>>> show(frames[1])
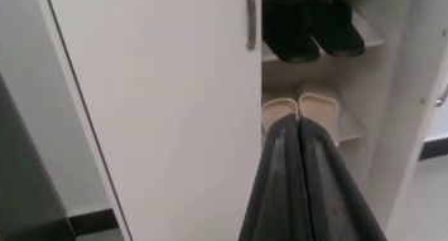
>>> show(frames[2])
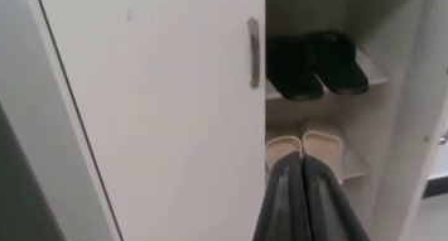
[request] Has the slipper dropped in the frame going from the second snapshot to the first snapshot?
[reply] No.
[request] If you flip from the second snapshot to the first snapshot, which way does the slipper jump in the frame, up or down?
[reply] Up.
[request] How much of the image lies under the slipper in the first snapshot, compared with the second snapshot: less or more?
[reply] More.
